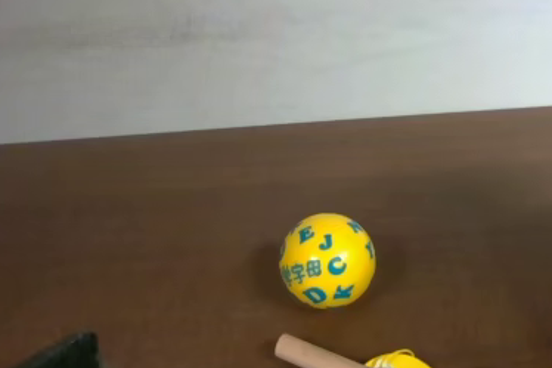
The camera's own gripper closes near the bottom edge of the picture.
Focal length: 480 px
The sideways and vertical offset from the gripper's axis to the wooden peg at column 323, row 362 is one centimetre left and fifteen centimetres down.
The camera sees the wooden peg at column 323, row 362 at a depth of twenty-eight centimetres.
The Euclidean distance from the gripper fingertips to the yellow lettered ball at column 328, row 260 is twenty-one centimetres.
